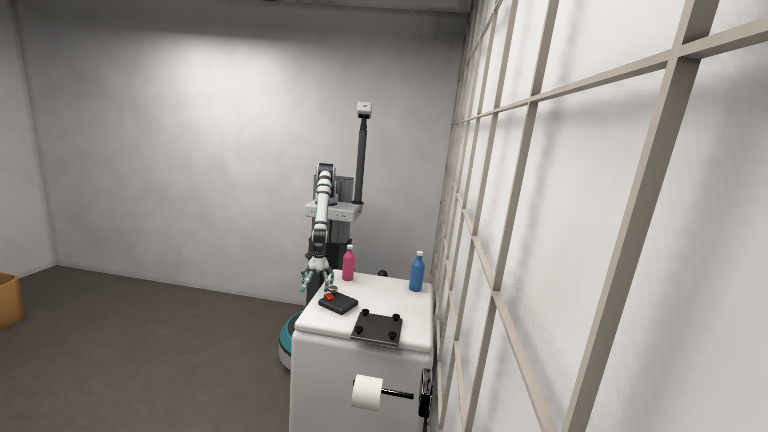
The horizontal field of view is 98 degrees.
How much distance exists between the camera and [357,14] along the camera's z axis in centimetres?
258.7

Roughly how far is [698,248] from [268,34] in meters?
3.116

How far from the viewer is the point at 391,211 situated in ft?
9.603

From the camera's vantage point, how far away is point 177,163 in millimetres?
3098

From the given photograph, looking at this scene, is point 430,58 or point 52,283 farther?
point 52,283

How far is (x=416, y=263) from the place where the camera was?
5.886 ft

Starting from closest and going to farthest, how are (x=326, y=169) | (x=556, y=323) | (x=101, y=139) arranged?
(x=556, y=323), (x=326, y=169), (x=101, y=139)

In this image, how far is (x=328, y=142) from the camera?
285.7 centimetres

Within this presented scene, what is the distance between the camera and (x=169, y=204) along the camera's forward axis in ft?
10.539

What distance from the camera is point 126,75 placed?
2961mm

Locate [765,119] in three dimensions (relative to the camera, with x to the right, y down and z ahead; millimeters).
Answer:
(193, -49, 171)

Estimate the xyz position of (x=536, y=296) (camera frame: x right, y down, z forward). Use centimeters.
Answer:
(20.4, 10.8, 45.4)

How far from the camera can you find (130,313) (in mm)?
2887

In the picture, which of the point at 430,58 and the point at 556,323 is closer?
the point at 556,323

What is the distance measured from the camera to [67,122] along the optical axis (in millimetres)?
3152

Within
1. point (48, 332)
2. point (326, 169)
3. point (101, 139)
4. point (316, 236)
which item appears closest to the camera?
point (316, 236)

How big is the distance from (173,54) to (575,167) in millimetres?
3436

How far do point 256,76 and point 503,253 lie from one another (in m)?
2.862

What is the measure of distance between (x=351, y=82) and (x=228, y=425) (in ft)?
8.148

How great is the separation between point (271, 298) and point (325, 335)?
206.7cm

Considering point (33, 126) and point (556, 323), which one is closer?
point (556, 323)

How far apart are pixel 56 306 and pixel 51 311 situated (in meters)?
0.081

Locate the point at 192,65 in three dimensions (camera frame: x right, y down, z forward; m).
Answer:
(-1.616, -1.270, 2.859)
